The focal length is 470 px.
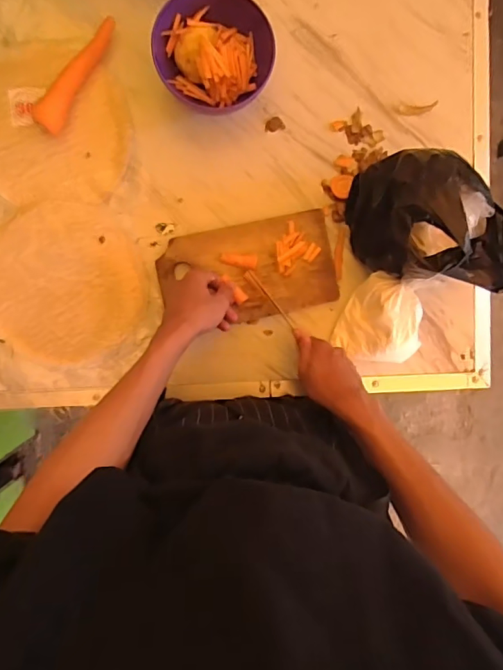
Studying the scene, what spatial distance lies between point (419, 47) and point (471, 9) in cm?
10.1

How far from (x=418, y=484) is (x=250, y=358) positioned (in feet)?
0.989

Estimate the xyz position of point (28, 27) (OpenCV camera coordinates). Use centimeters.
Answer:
(-30.0, -41.4, 64.1)

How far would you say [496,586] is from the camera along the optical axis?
0.392 metres

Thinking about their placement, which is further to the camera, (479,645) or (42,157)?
(42,157)

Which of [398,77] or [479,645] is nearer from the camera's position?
[479,645]

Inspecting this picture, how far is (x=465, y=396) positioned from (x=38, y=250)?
1312 millimetres

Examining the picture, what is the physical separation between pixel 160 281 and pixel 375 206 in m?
0.301

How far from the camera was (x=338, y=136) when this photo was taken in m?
0.684

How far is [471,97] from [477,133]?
53 mm

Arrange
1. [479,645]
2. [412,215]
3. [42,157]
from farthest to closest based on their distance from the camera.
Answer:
1. [42,157]
2. [412,215]
3. [479,645]

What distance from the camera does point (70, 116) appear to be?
0.640m

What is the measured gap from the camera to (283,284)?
674 millimetres

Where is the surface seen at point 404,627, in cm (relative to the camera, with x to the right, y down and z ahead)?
(8.5, 16.2, 26.2)

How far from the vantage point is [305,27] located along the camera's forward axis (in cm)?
67.3

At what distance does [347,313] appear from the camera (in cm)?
67.8

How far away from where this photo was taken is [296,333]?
65.1 centimetres

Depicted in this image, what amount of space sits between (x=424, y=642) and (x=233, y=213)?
0.555m

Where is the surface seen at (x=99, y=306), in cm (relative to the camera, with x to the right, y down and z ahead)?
(-21.2, -4.0, 66.0)

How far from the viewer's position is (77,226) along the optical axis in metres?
0.650

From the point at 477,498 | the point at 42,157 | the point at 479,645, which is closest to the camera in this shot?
the point at 479,645

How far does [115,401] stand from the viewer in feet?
1.476

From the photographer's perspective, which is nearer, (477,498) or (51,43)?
(51,43)
